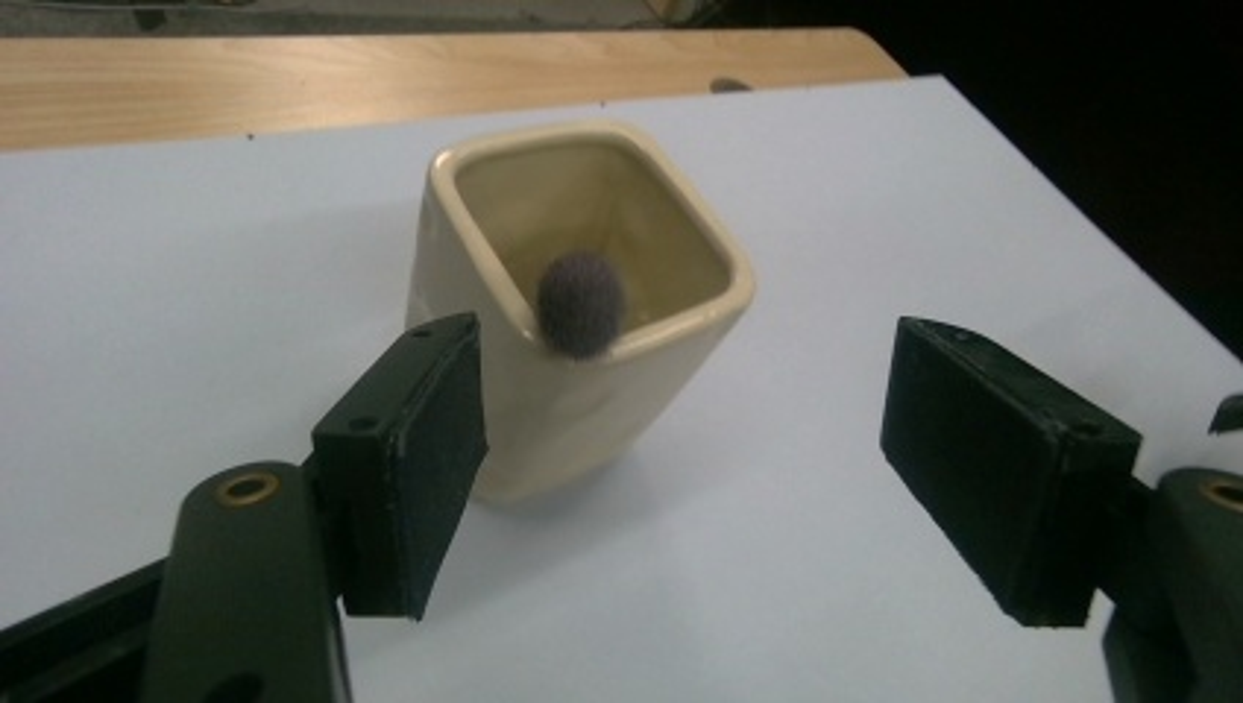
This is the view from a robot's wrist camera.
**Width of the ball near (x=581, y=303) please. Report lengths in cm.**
Somewhere near 1.9 centimeters.

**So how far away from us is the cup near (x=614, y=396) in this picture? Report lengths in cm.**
Roughly 18.8 centimeters from the viewpoint.

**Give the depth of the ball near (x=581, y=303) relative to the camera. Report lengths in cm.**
Somewhere near 13.4 centimeters.

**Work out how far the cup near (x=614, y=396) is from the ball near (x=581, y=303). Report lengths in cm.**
Close to 5.9 centimeters.

